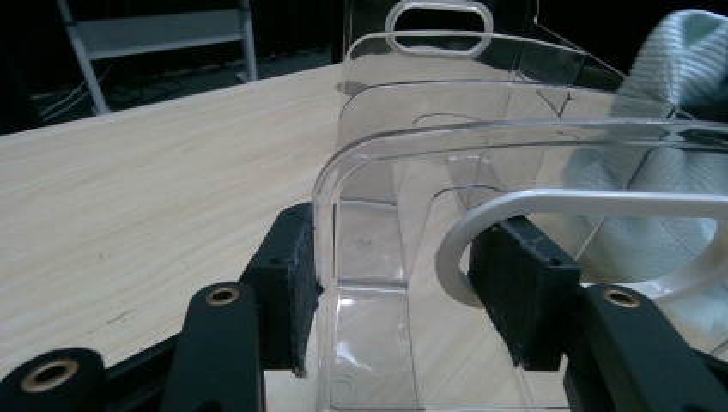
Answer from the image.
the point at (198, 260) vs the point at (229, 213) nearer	the point at (198, 260)
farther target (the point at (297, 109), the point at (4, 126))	the point at (4, 126)
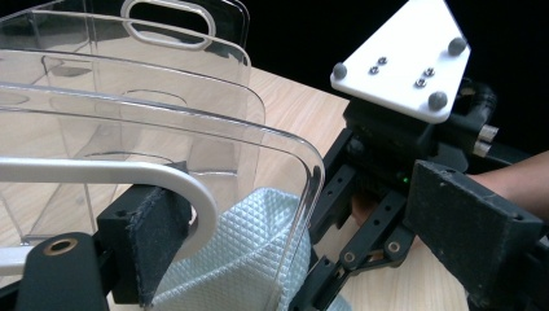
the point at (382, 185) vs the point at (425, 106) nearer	the point at (425, 106)
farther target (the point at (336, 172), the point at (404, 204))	the point at (336, 172)
